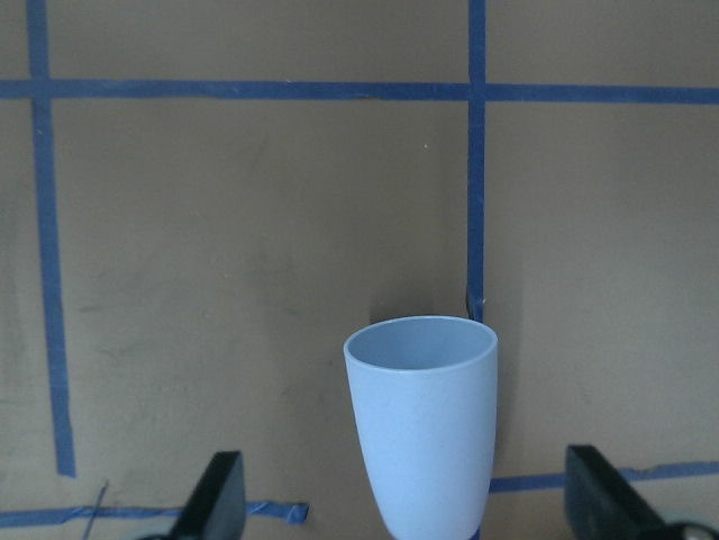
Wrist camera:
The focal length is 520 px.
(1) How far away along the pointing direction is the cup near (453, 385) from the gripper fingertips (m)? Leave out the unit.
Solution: 0.078
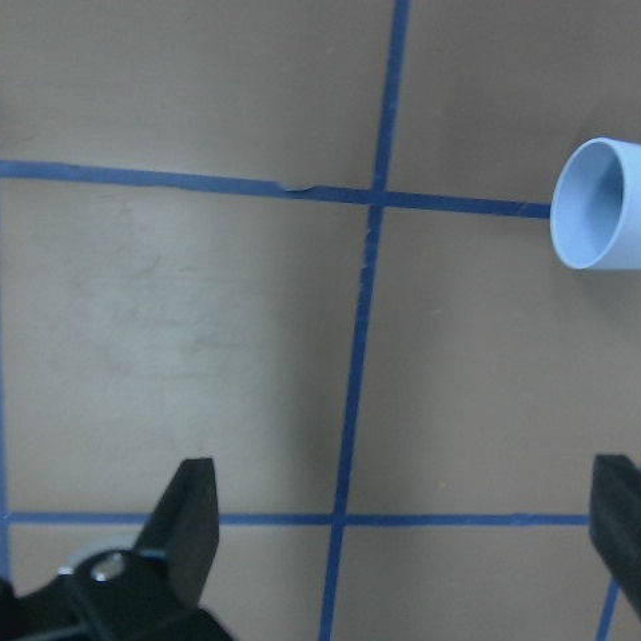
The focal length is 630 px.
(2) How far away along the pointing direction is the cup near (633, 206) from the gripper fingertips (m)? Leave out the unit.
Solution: 0.208
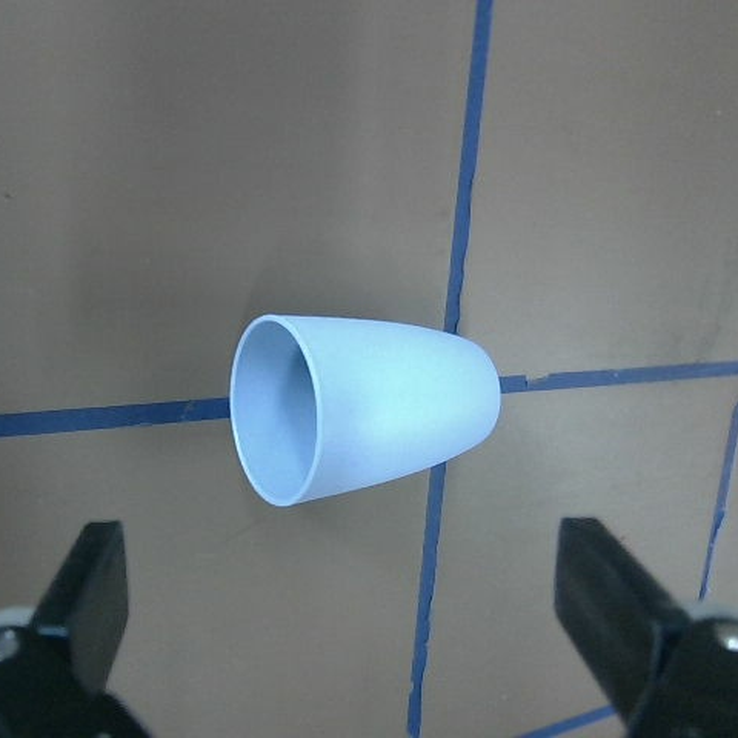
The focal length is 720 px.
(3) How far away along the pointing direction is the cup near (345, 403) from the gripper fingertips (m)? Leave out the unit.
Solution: 0.111
